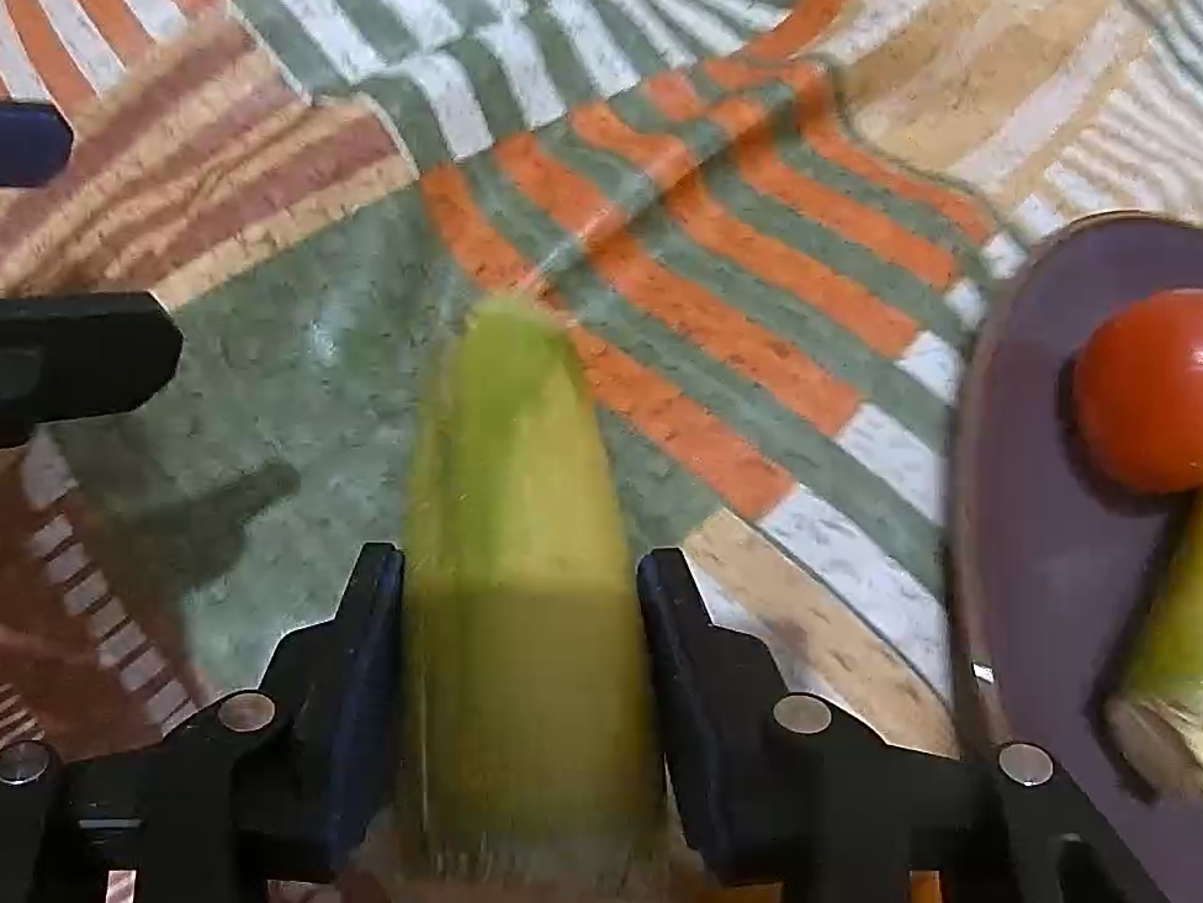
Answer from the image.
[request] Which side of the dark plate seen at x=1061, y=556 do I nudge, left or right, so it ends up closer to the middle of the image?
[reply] right
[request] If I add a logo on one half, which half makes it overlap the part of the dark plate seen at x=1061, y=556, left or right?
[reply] right
